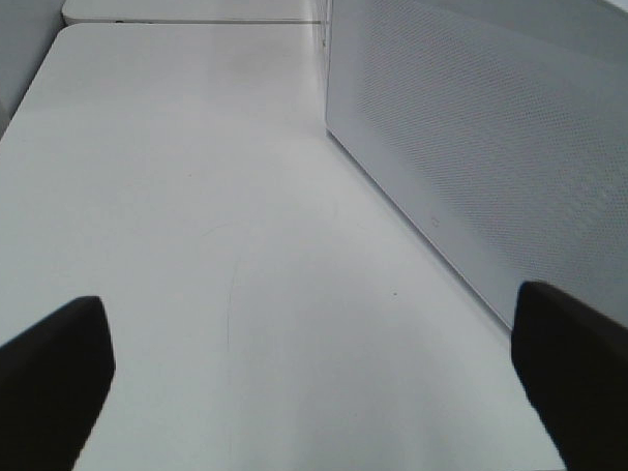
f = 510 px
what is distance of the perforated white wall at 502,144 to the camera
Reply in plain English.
324 millimetres or so.
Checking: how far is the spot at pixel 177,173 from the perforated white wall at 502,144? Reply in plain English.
~310 millimetres
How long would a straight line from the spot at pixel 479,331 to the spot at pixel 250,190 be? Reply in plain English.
About 239 millimetres.
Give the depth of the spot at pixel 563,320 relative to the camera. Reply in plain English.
Its depth is about 102 millimetres.
